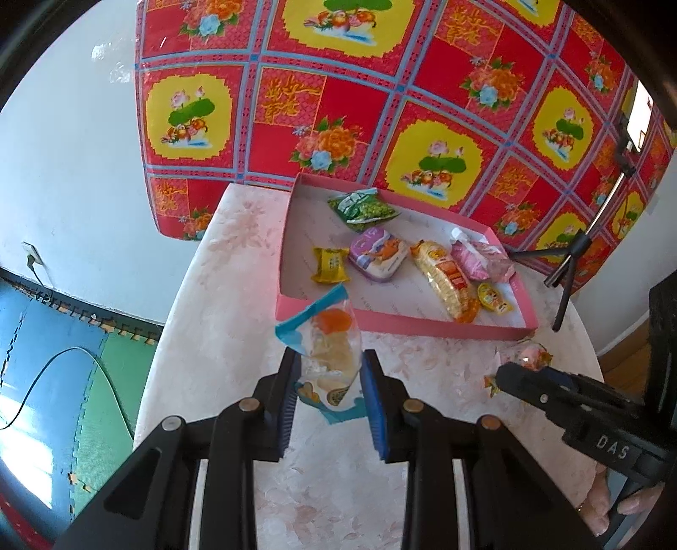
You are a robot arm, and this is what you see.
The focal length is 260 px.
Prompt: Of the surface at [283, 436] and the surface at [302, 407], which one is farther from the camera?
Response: surface at [302, 407]

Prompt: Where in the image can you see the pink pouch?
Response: [480, 258]

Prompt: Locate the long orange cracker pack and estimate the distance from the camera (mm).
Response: [444, 277], 238mm

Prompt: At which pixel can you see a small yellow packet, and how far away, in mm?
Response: [330, 265], 210mm

